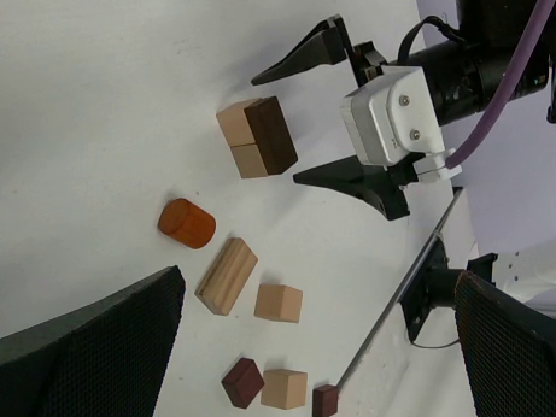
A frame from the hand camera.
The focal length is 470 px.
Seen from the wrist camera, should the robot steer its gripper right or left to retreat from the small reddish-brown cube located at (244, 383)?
right
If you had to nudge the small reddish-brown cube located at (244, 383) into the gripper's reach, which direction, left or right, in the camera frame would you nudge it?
right
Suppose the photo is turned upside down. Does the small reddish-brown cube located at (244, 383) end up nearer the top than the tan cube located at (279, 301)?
yes
